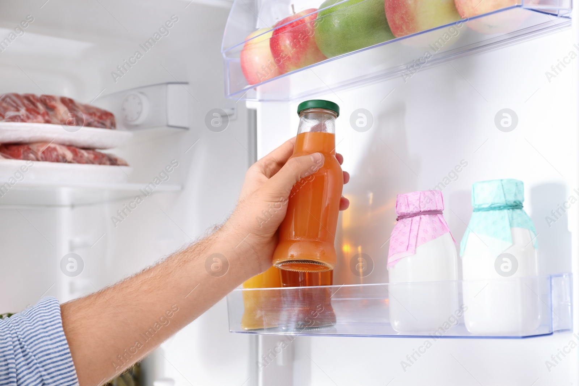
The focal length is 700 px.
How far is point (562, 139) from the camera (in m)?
0.806
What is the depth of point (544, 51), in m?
0.824
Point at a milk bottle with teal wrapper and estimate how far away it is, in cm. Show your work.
Position in the image: (499, 262)
Edges: (497, 180), (503, 334)
Size in the image = sqrt((503 - 497)^2 + (334 - 180)^2) = 154 px
Actual size ≈ 16.4 cm
Depth = focal length * actual size / size in the image = 700 * 16.4 / 154 = 74.5 cm
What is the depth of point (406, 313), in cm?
80.1
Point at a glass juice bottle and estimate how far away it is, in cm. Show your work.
Position in the image: (313, 195)
Edges: (305, 271), (322, 101)
Size in the image = sqrt((322 - 305)^2 + (271 - 101)^2) = 171 px
Actual size ≈ 21.8 cm
Depth = focal length * actual size / size in the image = 700 * 21.8 / 171 = 89.2 cm
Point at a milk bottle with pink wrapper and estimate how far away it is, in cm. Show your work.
Position in the image: (421, 266)
Edges: (420, 191), (424, 331)
Size in the image = sqrt((424 - 420)^2 + (331 - 191)^2) = 140 px
Actual size ≈ 16.2 cm
Depth = focal length * actual size / size in the image = 700 * 16.2 / 140 = 81.0 cm
